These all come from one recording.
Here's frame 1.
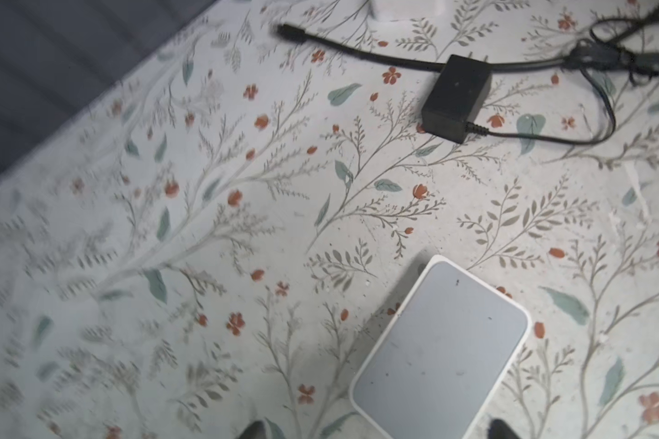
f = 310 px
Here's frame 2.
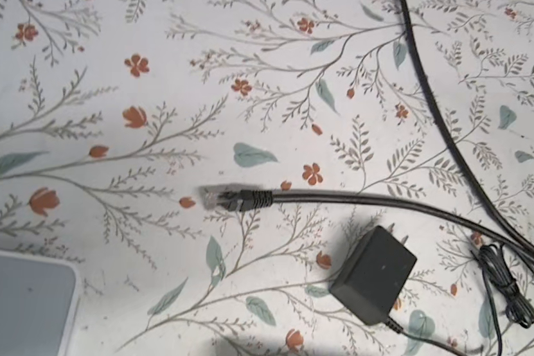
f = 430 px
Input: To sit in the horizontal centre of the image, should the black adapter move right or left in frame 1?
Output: Left
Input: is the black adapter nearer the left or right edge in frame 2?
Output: Right
